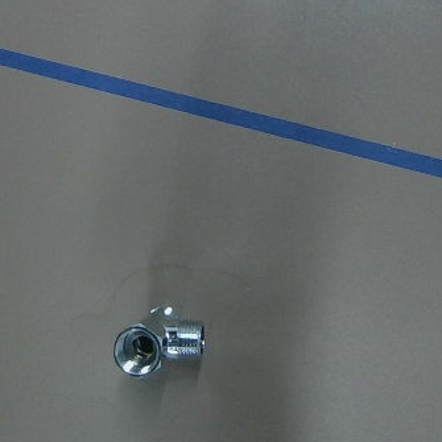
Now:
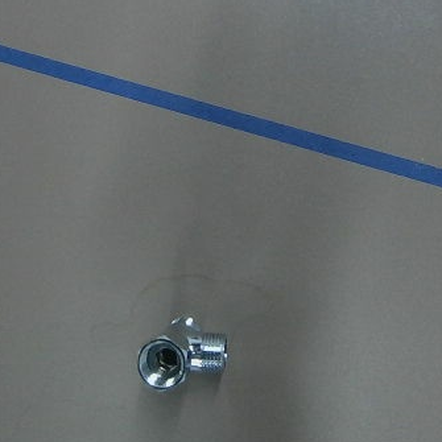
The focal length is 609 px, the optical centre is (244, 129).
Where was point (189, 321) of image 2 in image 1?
[168, 310]
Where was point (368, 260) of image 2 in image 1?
[344, 245]
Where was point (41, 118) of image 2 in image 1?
[16, 113]
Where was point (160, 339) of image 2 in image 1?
[135, 327]
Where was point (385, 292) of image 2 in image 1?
[361, 276]
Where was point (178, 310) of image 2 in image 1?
[157, 300]
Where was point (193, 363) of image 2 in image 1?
[170, 350]
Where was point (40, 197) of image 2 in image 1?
[17, 192]
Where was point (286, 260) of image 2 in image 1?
[263, 247]
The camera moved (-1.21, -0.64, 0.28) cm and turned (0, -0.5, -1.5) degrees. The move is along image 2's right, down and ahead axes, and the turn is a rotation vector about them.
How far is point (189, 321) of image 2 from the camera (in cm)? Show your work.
In image 1: (168, 310)
Lens distortion: small
With the camera's turn undone = (168, 310) rotated by (0, 0.5, 1.5) degrees = (169, 308)
Disparity in x = 169 - 189 = -20 px
Pixels from centre = 169 - 244 = -75 px
Depth = (focal length * move right - pixels from centre * move ahead) / disparity = (609 * (-1.21) - (-75) * 0.28) / (-20) = (-736.89 - (-21)) / (-20) = -715.89 / (-20) = 35.8 cm
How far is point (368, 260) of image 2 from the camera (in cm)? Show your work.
In image 1: (344, 245)
Lens distortion: small
With the camera's turn undone = (344, 245) rotated by (0, 0.5, 1.5) degrees = (346, 248)
Disparity in x = 346 - 368 = -22 px
Pixels from centre = 346 - 244 = 102 px
Depth = (focal length * move right - pixels from centre * move ahead) / disparity = (609 * (-1.21) - 102 * 0.28) / (-22) = (-736.89 - 28.56) / (-22) = -765.45 / (-22) = 34.8 cm
